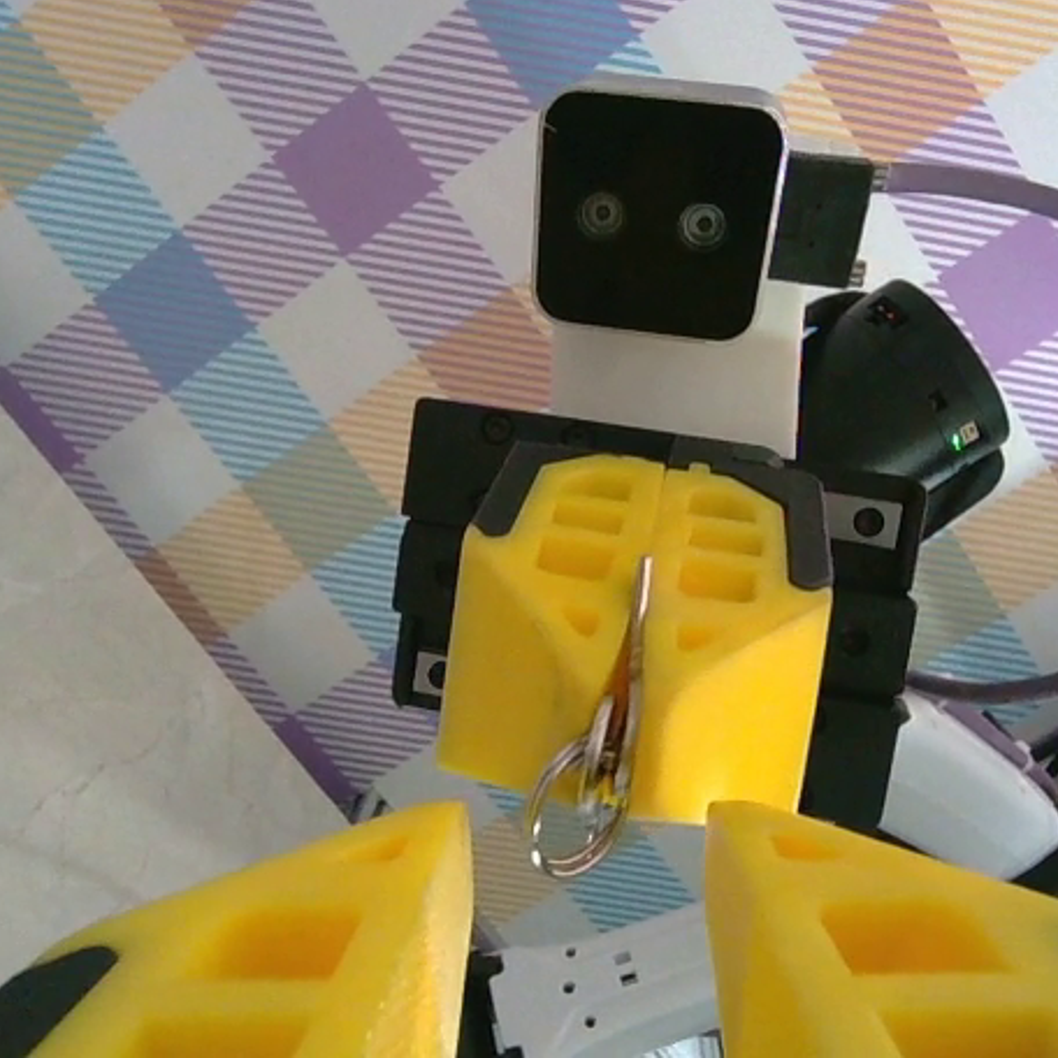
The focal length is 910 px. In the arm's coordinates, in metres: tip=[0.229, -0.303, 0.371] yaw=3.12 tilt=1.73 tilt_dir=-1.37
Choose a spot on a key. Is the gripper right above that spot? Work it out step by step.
Key: pixel (611, 722)
Spot straight below the gripper: left of the picture
Error right in the picture ~ -0.006 m, ignoring height (the point only appears right of the landing spot because of the viewpoint)
Error up in the picture ~ 0.009 m
Picture right, in the arm's axes = (cos(yaw), sin(yaw)) = (cos(3.12), sin(3.12)) = (-1.000, 0.022)
Picture up, in the arm's axes = (-sin(yaw), cos(yaw)) = (-0.022, -1.000)
Move = error right * picture right + error up * picture up = -0.006 * (-1.000, 0.022) + 0.009 * (-0.022, -1.000) = (0.006, -0.009) m
Goal = tip + move = (0.229, -0.303) + (0.006, -0.009) = (0.235, -0.312) m
Distance to move = sqrt(0.006**2 + (-0.009)**2) = 0.011 m
Lined up (within 0.02 m)? 0.011 < 0.02, so yes
